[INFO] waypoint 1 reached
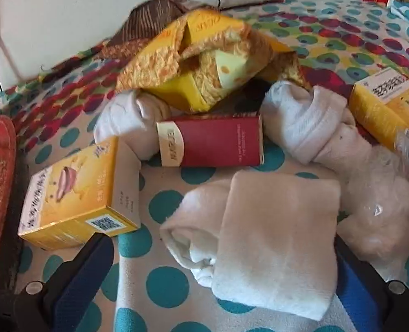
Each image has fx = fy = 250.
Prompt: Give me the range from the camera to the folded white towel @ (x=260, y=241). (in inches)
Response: 3.5

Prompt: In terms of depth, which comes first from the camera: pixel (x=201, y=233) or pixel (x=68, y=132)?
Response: pixel (x=201, y=233)

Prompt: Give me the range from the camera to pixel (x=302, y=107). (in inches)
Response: 5.3

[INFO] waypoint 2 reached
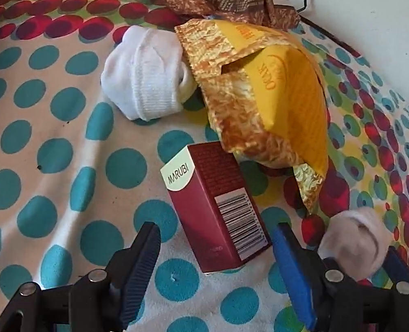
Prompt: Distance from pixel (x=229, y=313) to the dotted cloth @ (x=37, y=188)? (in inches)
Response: 5.1

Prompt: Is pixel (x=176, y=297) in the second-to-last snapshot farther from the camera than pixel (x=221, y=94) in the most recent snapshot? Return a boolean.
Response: True

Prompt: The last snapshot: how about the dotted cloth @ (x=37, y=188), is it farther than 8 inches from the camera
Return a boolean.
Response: False

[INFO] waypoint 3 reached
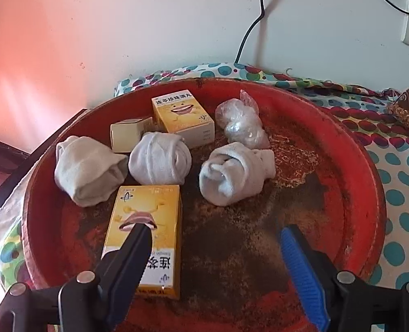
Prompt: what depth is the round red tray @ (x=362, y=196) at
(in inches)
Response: 7.4

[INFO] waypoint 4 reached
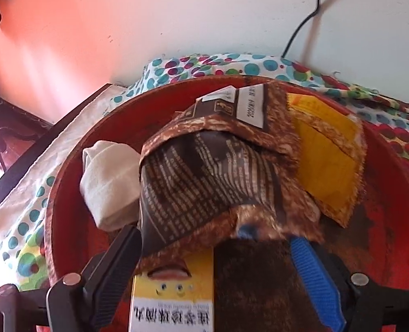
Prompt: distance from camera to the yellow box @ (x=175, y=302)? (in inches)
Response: 5.3

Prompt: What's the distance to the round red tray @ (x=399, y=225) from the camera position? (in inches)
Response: 6.9

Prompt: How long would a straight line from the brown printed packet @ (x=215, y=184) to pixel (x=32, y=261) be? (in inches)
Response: 7.2

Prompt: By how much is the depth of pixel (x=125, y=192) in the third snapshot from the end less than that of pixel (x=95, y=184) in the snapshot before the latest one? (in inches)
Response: 2.8

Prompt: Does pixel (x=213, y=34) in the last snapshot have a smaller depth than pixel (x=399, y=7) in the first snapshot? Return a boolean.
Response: False

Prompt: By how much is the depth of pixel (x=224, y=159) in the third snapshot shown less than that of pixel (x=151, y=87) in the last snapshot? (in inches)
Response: 10.1

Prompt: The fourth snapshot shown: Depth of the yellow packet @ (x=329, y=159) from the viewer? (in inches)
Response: 6.8

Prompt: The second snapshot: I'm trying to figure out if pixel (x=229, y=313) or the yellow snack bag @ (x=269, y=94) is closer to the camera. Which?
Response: yellow snack bag @ (x=269, y=94)

